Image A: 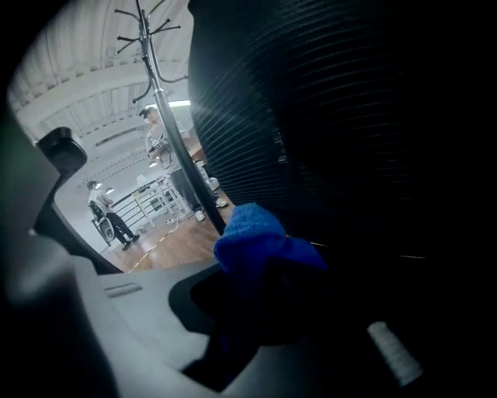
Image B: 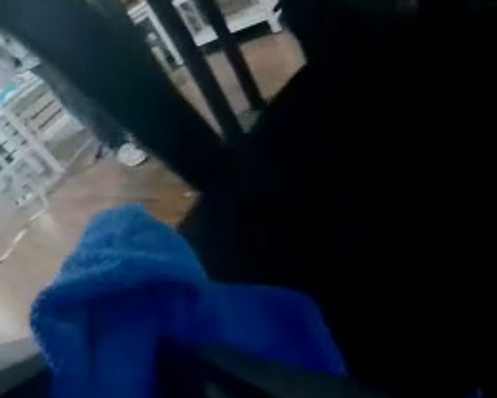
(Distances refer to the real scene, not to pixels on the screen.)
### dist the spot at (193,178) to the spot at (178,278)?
about 16.2 centimetres

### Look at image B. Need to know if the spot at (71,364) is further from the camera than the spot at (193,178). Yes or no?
no

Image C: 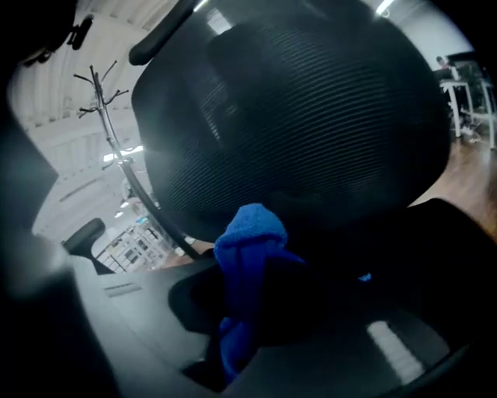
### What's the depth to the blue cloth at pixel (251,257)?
about 8.2 centimetres

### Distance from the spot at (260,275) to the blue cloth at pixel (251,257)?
about 1.6 centimetres

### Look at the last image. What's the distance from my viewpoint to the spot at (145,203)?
about 43.3 centimetres

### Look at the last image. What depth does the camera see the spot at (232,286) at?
about 7.7 centimetres

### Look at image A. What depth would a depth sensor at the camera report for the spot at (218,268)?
about 7.7 centimetres

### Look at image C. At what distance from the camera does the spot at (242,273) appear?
about 7.8 centimetres

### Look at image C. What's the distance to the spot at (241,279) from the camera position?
about 7.7 centimetres

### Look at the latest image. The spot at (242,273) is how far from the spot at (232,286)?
about 1.4 centimetres

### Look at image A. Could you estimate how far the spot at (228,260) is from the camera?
about 8.1 centimetres

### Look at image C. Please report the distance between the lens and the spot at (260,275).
about 7.8 centimetres

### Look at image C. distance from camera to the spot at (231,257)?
about 8.1 centimetres

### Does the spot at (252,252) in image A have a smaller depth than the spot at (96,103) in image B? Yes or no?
yes

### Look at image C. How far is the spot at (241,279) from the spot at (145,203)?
about 58.9 centimetres

